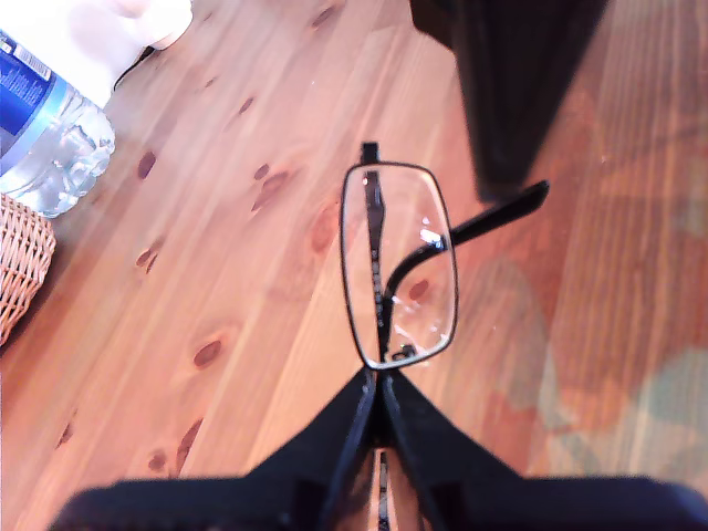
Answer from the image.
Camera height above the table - 203 millimeters
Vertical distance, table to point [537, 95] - 122 millimeters
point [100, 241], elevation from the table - 0 millimeters
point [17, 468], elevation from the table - 0 millimeters
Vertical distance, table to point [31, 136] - 80 millimeters
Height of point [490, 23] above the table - 138 millimeters
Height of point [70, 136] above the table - 50 millimeters
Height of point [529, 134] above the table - 119 millimeters
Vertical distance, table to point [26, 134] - 85 millimeters
